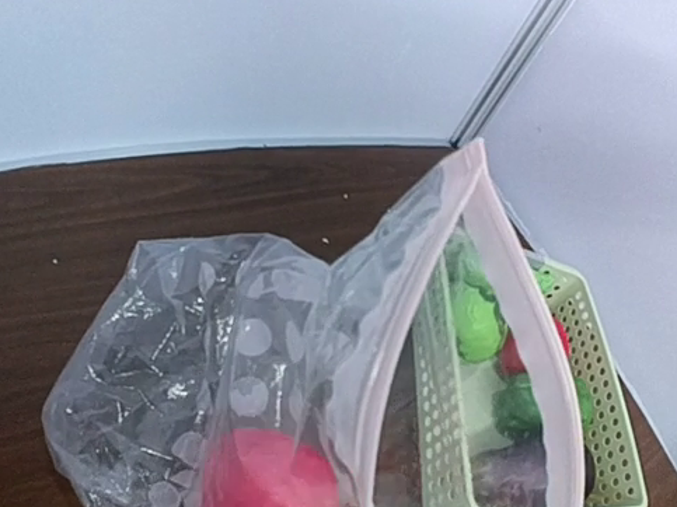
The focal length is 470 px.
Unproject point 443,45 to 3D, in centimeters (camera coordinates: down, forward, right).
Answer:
(-29.8, 61.7, 14.6)

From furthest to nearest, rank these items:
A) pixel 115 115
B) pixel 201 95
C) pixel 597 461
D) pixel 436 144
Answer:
pixel 436 144 > pixel 201 95 > pixel 115 115 > pixel 597 461

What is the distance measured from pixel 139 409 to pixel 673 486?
62.4cm

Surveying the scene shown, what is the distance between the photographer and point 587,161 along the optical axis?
616mm

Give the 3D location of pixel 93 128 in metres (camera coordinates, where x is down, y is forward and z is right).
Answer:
(-0.144, 0.471, -0.276)

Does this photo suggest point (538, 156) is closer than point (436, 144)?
Yes

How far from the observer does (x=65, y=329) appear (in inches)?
13.44

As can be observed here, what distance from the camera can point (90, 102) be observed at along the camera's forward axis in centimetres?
44.6

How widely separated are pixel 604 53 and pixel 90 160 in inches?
26.94

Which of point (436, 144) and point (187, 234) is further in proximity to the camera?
point (436, 144)

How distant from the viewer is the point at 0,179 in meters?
0.41

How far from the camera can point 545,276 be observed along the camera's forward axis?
49.8cm

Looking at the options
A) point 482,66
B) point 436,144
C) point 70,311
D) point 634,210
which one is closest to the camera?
point 70,311

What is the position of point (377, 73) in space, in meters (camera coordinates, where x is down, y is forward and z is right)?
(-0.246, 0.611, 0.051)

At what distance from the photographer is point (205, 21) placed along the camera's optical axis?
445mm

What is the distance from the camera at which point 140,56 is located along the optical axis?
439mm

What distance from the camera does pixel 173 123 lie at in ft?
1.72

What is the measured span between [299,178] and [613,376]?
0.42 m

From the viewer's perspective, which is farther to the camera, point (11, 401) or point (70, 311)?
point (70, 311)

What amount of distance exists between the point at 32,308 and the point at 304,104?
41.2 centimetres

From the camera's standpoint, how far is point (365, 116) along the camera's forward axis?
668mm

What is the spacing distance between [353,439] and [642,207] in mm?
626

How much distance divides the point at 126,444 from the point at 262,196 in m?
0.31
